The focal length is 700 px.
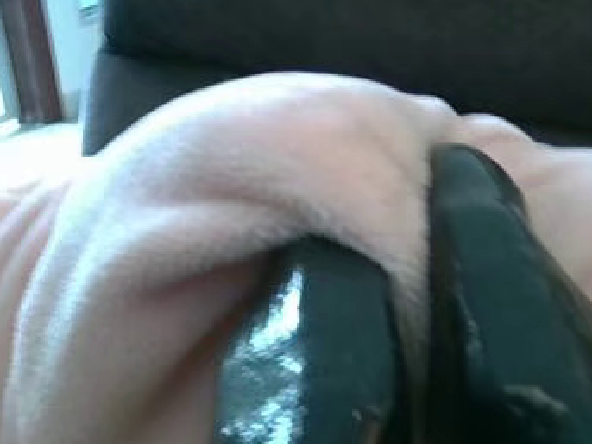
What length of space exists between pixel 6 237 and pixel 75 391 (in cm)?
5.1

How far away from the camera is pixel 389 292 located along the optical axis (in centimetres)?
6.3

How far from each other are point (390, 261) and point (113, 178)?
34 millimetres

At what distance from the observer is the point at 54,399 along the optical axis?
0.071 metres

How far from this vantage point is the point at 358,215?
0.066 m

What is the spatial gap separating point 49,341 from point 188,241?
0.019 m

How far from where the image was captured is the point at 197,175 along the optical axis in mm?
72

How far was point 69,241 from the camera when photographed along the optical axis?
0.077 meters

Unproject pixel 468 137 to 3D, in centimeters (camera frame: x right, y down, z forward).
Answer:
(2.6, -1.3, 10.4)

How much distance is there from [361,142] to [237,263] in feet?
0.067

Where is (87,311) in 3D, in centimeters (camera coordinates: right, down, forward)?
(-2.1, 0.9, 6.9)

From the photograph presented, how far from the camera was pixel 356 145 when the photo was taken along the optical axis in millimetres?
75

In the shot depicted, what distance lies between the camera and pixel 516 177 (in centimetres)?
9.7

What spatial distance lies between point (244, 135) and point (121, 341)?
24 millimetres

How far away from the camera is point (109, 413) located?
6.9cm

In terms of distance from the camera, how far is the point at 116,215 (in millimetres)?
74

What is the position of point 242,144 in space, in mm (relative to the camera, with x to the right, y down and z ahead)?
(-5, -8, 72)
